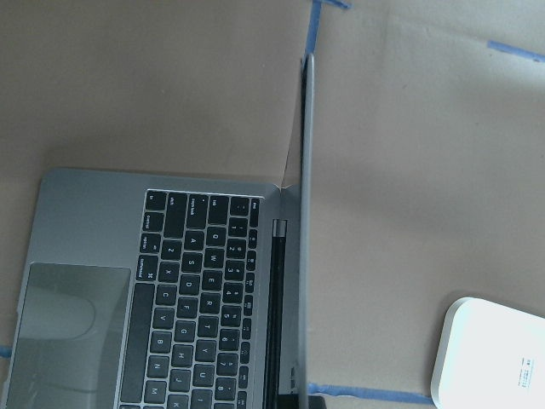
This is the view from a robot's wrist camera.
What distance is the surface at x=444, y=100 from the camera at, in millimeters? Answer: 418
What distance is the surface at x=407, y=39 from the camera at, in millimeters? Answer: 420
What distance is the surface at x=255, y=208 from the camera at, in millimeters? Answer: 365
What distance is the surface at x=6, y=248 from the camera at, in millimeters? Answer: 330
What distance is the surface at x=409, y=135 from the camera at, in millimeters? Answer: 407
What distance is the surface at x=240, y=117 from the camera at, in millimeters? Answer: 378
